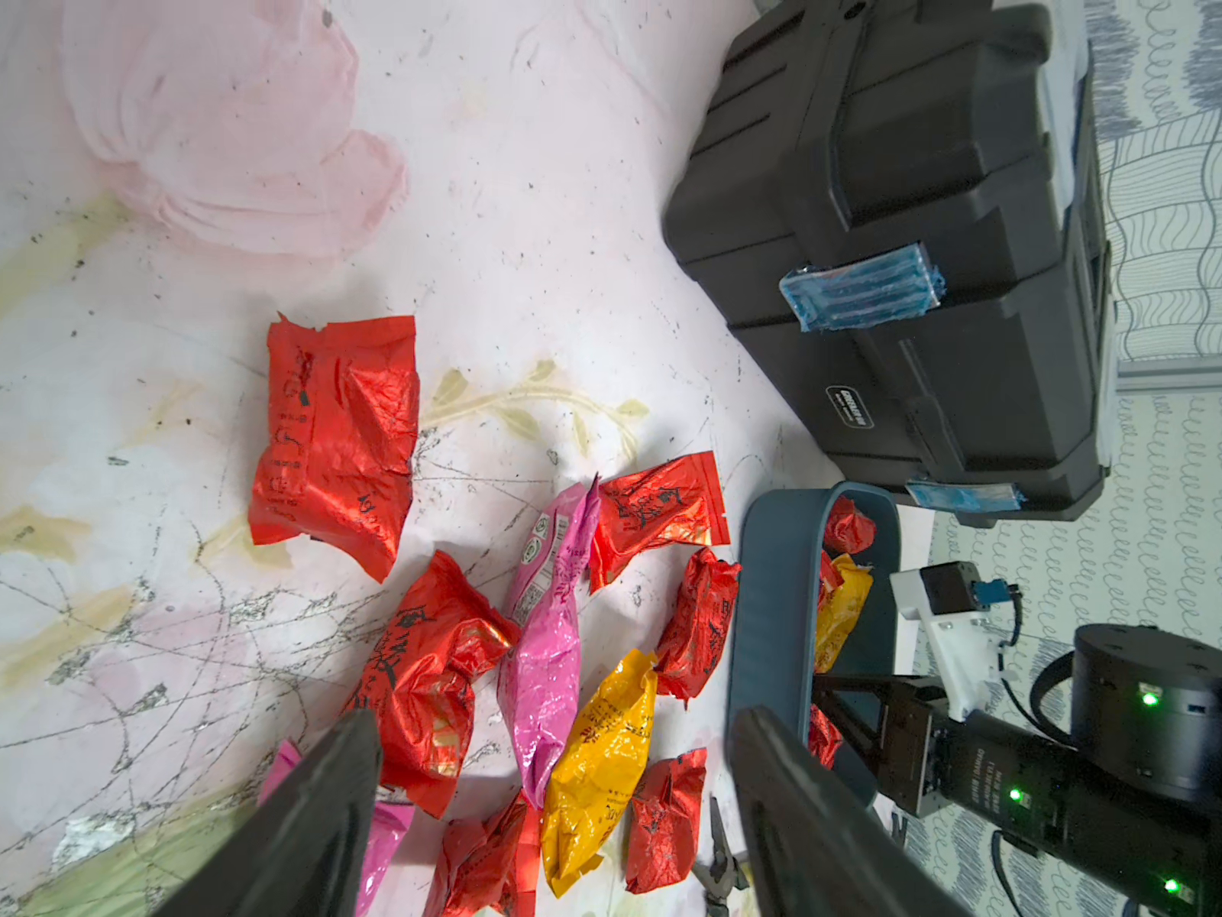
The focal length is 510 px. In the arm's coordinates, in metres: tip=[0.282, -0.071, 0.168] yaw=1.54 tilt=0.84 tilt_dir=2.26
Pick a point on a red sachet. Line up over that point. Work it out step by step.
Red sachet: at (333, 475)
Spot straight below the gripper: (320, 592)
Offset right in the picture ~ -0.006 m (measured parallel to the ground, though from here the point appears right of the landing spot)
Offset up in the picture ~ 0.046 m
Picture right, in the arm's axes = (cos(yaw), sin(yaw)) = (cos(1.54), sin(1.54)) = (0.031, 1.000)
Picture up, in the arm's axes = (-sin(yaw), cos(yaw)) = (-1.000, 0.031)
Move = offset right * picture right + offset up * picture up = -0.006 * (0.031, 1.000) + 0.046 * (-1.000, 0.031) = (-0.046, -0.005) m
Target = tip + move = (0.282, -0.071) + (-0.046, -0.005) = (0.236, -0.076) m
Length of the move = sqrt((-0.046)**2 + (-0.005)**2) = 0.046 m
Lined up before moving (within 0.02 m)? 0.046 >= 0.02, so no
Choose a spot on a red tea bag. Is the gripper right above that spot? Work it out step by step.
Red tea bag: at (690, 647)
Spot straight below the gripper: (320, 592)
Offset right in the picture ~ 0.206 m
Offset up in the picture ~ -0.055 m
Picture right, in the arm's axes = (cos(yaw), sin(yaw)) = (cos(1.54), sin(1.54)) = (0.031, 1.000)
Picture up, in the arm's axes = (-sin(yaw), cos(yaw)) = (-1.000, 0.031)
Move = offset right * picture right + offset up * picture up = 0.206 * (0.031, 1.000) + (-0.055) * (-1.000, 0.031) = (0.061, 0.204) m
Target = tip + move = (0.282, -0.071) + (0.061, 0.204) = (0.343, 0.133) m
Length of the move = sqrt(0.061**2 + 0.204**2) = 0.213 m
Lined up (within 0.02 m)? 0.213 >= 0.02, so no
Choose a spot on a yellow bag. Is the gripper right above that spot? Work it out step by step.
Yellow bag: at (602, 762)
Spot straight below the gripper: (320, 592)
Offset right in the picture ~ 0.136 m
Offset up in the picture ~ -0.098 m
Picture right, in the arm's axes = (cos(yaw), sin(yaw)) = (cos(1.54), sin(1.54)) = (0.031, 1.000)
Picture up, in the arm's axes = (-sin(yaw), cos(yaw)) = (-1.000, 0.031)
Move = offset right * picture right + offset up * picture up = 0.136 * (0.031, 1.000) + (-0.098) * (-1.000, 0.031) = (0.102, 0.133) m
Target = tip + move = (0.282, -0.071) + (0.102, 0.133) = (0.384, 0.062) m
Length of the move = sqrt(0.102**2 + 0.133**2) = 0.168 m
Lined up (within 0.02 m)? 0.168 >= 0.02, so no
